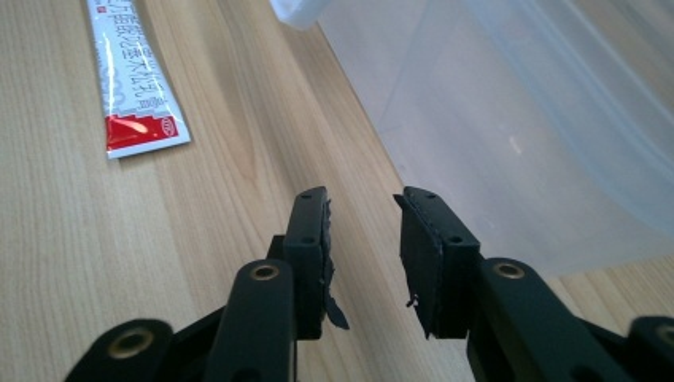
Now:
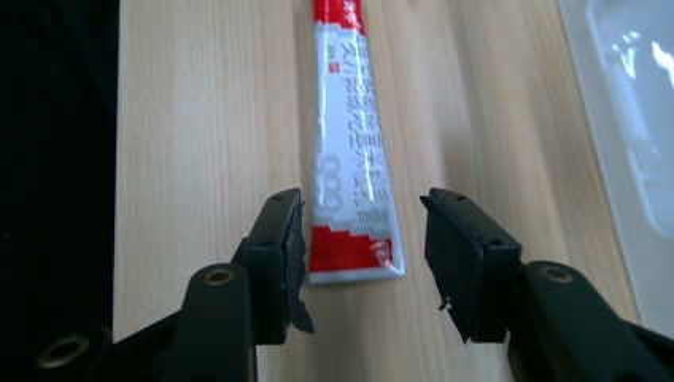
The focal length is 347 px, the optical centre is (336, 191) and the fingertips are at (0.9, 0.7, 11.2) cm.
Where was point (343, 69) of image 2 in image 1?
[109, 10]
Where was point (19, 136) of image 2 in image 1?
out of view
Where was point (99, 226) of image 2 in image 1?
out of view
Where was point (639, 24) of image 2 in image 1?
out of view
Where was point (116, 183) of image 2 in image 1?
out of view
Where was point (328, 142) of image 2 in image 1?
[105, 58]
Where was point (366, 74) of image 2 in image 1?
[129, 11]
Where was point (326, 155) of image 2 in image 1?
[105, 67]
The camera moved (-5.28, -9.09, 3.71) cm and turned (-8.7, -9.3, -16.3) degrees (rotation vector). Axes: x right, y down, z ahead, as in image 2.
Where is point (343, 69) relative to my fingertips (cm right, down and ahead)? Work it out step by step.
In image 1: (109, 10)
Lens distortion: small
Without the rotation = (109, 10) rotated by (8.7, 9.3, 16.3) degrees = (229, -97)
Disparity in y = -97 - 69 = -166 px
Pixels from centre = -97 - 191 = -288 px
Depth = (focal length * move down - pixels from centre * move ahead) / disparity = (347 * (-9.09) - (-288) * 3.71) / (-166) = (-3154.23 - (-1068.48)) / (-166) = -2085.75 / (-166) = 12.6 cm
Right of the camera = (x - centre x) * depth / focal length = (343 - 336) * 12.6 / 347 = 0.3 cm
Down from the camera = (y - centre y) * depth / focal length = (69 - 191) * 12.6 / 347 = -4.4 cm
Offset = (right, down, depth) - fingertips = (0.3, -4.4, 12.6) - (0.9, 0.7, 11.2) = (-0.6, -5.1, 1.4) cm
Between the fingers? no
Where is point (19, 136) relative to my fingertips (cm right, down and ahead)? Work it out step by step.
In image 1: out of view, so can't triangulate
Depth ~ 13.1 cm
Right of the camera = (x - centre x) * depth / focal length = (19 - 336) * 13.1 / 347 = -12.0 cm
Down from the camera = (y - centre y) * depth / focal length = (136 - 191) * 13.1 / 347 = -2.1 cm
Offset = (right, down, depth) - fingertips = (-12.0, -2.1, 13.1) - (0.9, 0.7, 11.2) = (-12.9, -2.8, 1.9) cm
Between the fingers? no
